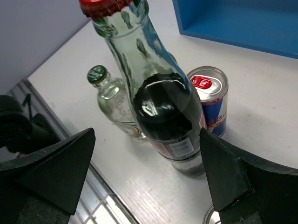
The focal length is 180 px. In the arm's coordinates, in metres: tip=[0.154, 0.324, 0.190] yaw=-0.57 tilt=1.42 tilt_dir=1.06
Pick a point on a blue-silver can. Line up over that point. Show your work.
Blue-silver can: pixel (212, 100)
Going straight down, the gripper lands at: (148, 136)
Gap right in the picture ≈ 0.056 m
Gap up in the picture ≈ 0.053 m
Picture right, in the arm's axes = (cos(yaw), sin(yaw)) = (cos(-0.57), sin(-0.57)) = (0.842, -0.540)
Picture up, in the arm's axes = (-sin(yaw), cos(yaw)) = (0.540, 0.842)
Move = gap right * picture right + gap up * picture up = 0.056 * (0.842, -0.540) + 0.053 * (0.540, 0.842) = (0.076, 0.014) m
New position = tip + move = (0.154, 0.324) + (0.076, 0.014) = (0.230, 0.338) m
Length of the move = sqrt(0.076^2 + 0.014^2) = 0.077 m
Lined up already (within 0.02 m)? 0.077 >= 0.02, so no
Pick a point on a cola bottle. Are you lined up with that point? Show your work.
Cola bottle: pixel (167, 121)
Going straight down, the gripper lands at: (148, 136)
Gap right in the picture ≈ 0.022 m
Gap up in the picture ≈ 0.003 m
Picture right, in the arm's axes = (cos(yaw), sin(yaw)) = (cos(-0.57), sin(-0.57)) = (0.842, -0.540)
Picture up, in the arm's axes = (-sin(yaw), cos(yaw)) = (0.540, 0.842)
Move = gap right * picture right + gap up * picture up = 0.022 * (0.842, -0.540) + 0.003 * (0.540, 0.842) = (0.020, -0.009) m
New position = tip + move = (0.154, 0.324) + (0.020, -0.009) = (0.174, 0.315) m
Length of the move = sqrt(0.020^2 + (-0.009)^2) = 0.022 m
Lined up (within 0.02 m)? 0.022 >= 0.02, so no
